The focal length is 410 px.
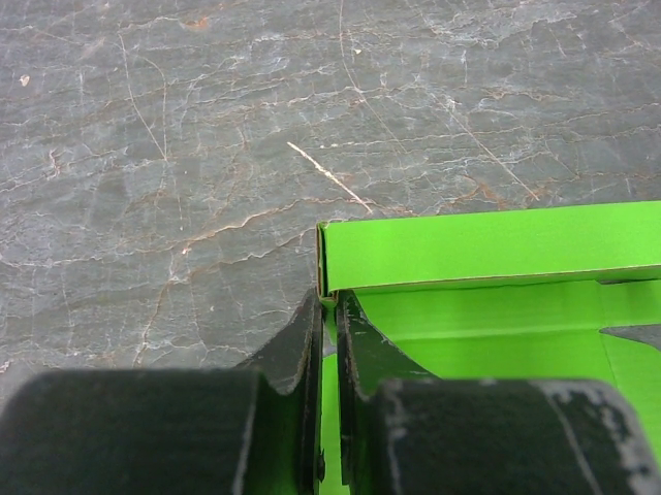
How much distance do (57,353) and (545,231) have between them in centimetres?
22.2

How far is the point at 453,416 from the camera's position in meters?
0.034

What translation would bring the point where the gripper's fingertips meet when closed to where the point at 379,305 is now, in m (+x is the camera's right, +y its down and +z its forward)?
(0.022, 0.007, 0.038)

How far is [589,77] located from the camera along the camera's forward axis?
24.8cm

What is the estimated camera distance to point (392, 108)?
24.7 cm

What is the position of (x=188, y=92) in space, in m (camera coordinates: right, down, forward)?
(-0.098, -0.103, 0.265)

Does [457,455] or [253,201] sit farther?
[253,201]

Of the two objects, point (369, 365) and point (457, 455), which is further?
point (369, 365)

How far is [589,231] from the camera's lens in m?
0.117

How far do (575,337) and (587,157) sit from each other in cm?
10.6

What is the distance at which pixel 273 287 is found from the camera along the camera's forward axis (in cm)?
20.5

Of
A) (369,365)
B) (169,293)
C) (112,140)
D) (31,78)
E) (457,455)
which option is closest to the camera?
(457,455)

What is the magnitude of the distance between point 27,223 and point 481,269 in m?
0.249

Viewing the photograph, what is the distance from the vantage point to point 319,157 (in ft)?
0.774

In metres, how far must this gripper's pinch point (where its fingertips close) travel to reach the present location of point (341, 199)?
0.087

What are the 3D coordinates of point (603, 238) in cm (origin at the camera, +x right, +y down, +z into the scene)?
(7.7, -0.3, 11.6)

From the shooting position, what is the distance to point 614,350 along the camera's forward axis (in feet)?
0.588

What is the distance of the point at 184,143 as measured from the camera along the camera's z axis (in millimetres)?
247

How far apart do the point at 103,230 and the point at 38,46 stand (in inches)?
6.99

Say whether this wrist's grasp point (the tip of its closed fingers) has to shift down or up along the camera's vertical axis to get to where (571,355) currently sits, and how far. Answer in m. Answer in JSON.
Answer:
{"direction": "down", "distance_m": 0.028}

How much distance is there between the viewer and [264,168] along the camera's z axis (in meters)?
0.235

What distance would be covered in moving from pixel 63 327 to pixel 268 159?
5.48 inches

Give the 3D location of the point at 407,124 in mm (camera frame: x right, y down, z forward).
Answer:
(42, -74, 242)

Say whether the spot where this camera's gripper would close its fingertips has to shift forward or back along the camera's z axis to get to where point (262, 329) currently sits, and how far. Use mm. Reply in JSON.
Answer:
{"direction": "forward", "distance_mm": 47}

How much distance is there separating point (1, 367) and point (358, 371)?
0.686 feet

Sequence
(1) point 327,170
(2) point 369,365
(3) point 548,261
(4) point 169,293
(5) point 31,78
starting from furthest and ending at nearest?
(5) point 31,78, (1) point 327,170, (4) point 169,293, (3) point 548,261, (2) point 369,365
